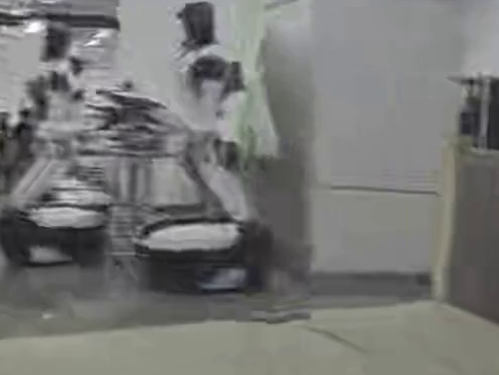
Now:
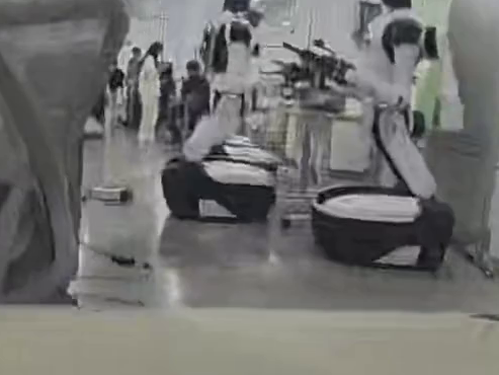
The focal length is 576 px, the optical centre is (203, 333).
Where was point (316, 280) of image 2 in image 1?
[145, 311]
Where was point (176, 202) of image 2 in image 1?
[11, 250]
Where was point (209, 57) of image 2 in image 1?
[34, 106]
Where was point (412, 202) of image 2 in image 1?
[231, 227]
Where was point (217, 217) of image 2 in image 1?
[49, 261]
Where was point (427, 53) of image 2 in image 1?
[234, 86]
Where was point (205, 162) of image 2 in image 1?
[31, 209]
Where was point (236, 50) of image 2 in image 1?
[55, 98]
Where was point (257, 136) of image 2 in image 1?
[89, 178]
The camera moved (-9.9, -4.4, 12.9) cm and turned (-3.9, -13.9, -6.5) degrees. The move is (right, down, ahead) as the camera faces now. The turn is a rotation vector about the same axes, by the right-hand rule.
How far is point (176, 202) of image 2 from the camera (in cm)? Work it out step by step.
In image 1: (11, 250)
Lens distortion: too large to triangulate
Depth ≈ 340.5 cm
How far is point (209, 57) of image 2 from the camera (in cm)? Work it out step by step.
In image 1: (34, 106)
Lens distortion: too large to triangulate
Depth ≈ 322.9 cm
